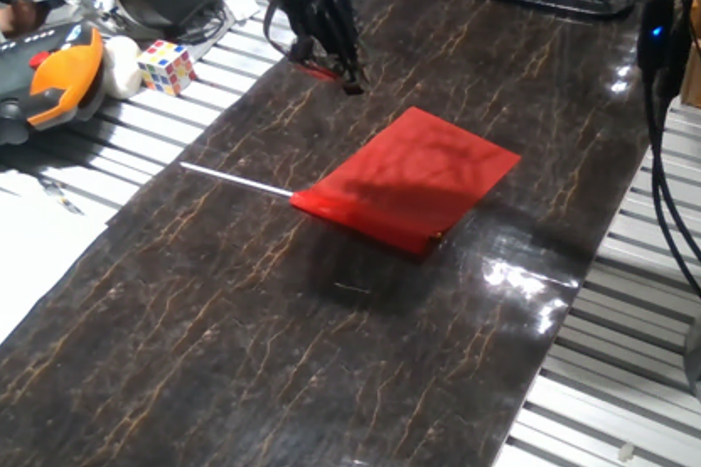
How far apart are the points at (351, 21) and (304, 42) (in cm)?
8.6
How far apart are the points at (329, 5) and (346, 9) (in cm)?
4.1
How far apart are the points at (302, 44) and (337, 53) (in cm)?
4.9
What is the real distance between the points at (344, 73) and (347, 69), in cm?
0.6
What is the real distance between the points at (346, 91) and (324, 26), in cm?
8.4
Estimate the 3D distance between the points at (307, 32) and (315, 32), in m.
0.011
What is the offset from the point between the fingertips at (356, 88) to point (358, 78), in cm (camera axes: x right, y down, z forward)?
0.2, -1.0, -0.4
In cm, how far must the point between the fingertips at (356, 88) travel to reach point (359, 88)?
1.7
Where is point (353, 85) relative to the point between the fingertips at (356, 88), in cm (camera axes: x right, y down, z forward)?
-0.1, 0.0, -2.0
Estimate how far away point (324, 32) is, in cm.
75.6
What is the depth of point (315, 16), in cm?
74.3
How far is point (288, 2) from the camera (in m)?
0.715
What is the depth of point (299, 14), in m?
0.724
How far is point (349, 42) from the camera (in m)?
0.797
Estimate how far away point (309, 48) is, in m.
0.744
